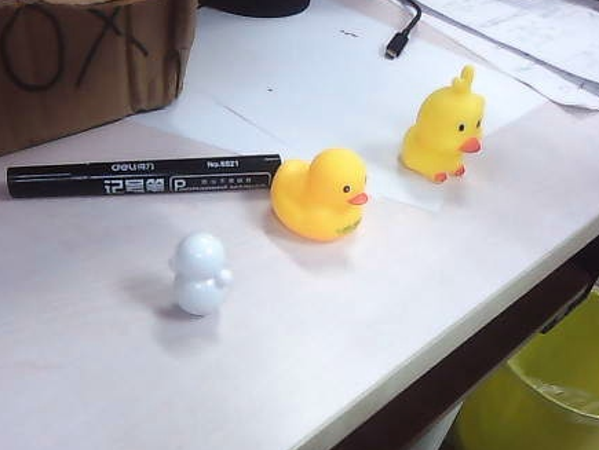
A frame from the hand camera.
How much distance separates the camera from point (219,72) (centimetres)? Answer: 44.7 centimeters
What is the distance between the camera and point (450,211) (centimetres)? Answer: 34.6 centimeters
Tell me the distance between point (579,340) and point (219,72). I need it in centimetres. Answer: 75.3 centimeters
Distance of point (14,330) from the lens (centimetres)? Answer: 24.4 centimeters
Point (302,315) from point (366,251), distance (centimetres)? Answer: 5.8 centimeters
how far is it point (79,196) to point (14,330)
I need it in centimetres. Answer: 9.1 centimeters
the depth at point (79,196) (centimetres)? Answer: 31.4 centimeters
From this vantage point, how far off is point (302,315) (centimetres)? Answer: 27.0 centimeters
